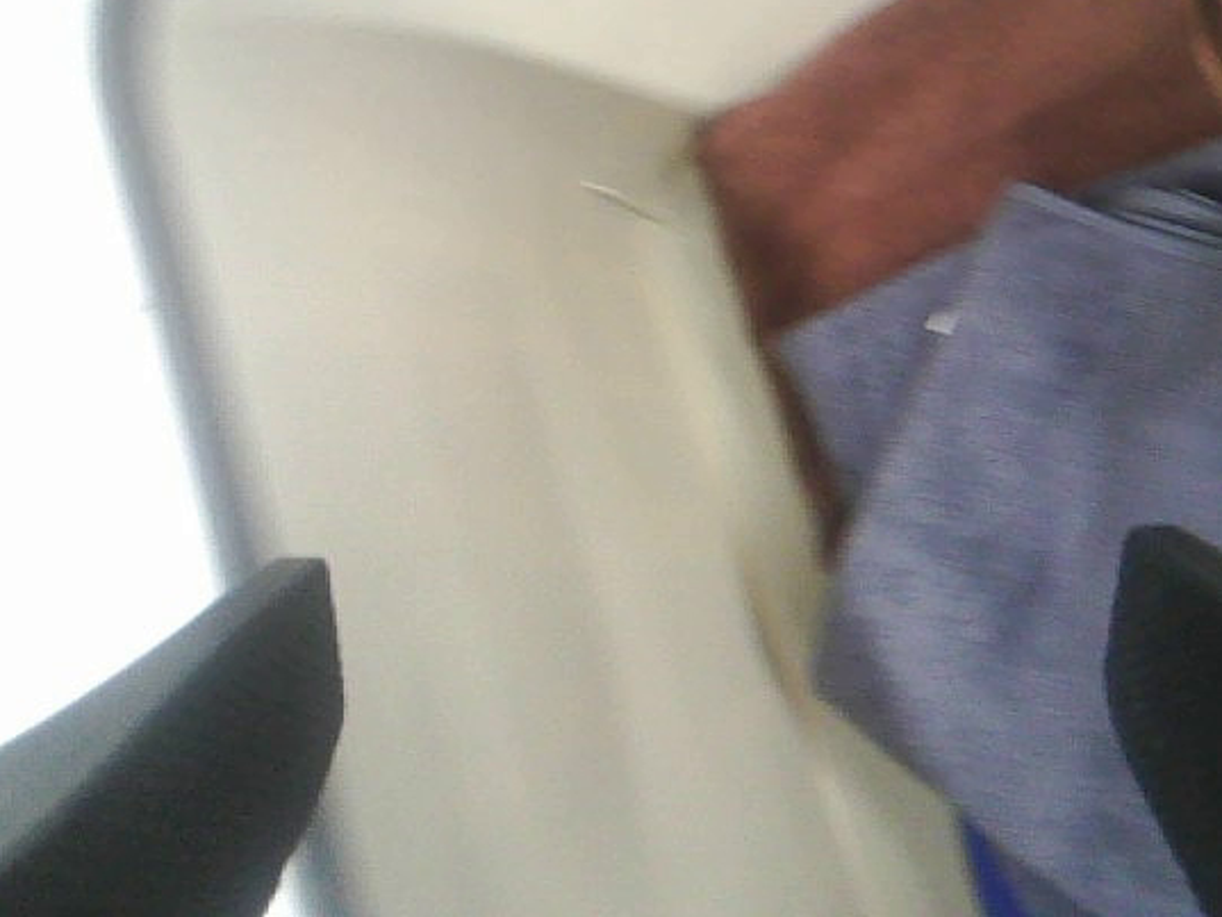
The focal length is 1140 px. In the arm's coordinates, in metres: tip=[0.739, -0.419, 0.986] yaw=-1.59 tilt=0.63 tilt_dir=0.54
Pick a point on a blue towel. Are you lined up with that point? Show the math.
Blue towel: pixel (1116, 417)
Going straight down, the gripper lands at: (953, 558)
Error right in the image ≈ 0.041 m
Error up in the image ≈ 0.036 m
Image right, in the arm's axes = (cos(yaw), sin(yaw)) = (cos(-1.59), sin(-1.59)) = (-0.019, -1.000)
Image up, in the arm's axes = (-sin(yaw), cos(yaw)) = (1.000, -0.019)
Move = error right × image right + error up × image up = 0.041 × (-0.019, -1.000) + 0.036 × (1.000, -0.019) = (0.035, -0.042) m
Target = tip + move = (0.739, -0.419) + (0.035, -0.042) = (0.774, -0.461) m
Distance to move = √(0.035² + (-0.042)²) = 0.055 m
Lined up (within 0.02 m)? 0.055 ≥ 0.02, so no
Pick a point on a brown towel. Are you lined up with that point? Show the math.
Brown towel: pixel (979, 96)
Going straight down, the gripper lands at: (953, 558)
Error right in the image ≈ 0.008 m
Error up in the image ≈ 0.131 m
Image right, in the arm's axes = (cos(yaw), sin(yaw)) = (cos(-1.59), sin(-1.59)) = (-0.019, -1.000)
Image up, in the arm's axes = (-sin(yaw), cos(yaw)) = (1.000, -0.019)
Move = error right × image right + error up × image up = 0.008 × (-0.019, -1.000) + 0.131 × (1.000, -0.019) = (0.131, -0.010) m
Target = tip + move = (0.739, -0.419) + (0.131, -0.010) = (0.870, -0.429) m
Distance to move = √(0.131² + (-0.010)²) = 0.131 m
Lined up (within 0.02 m)? 0.131 ≥ 0.02, so no
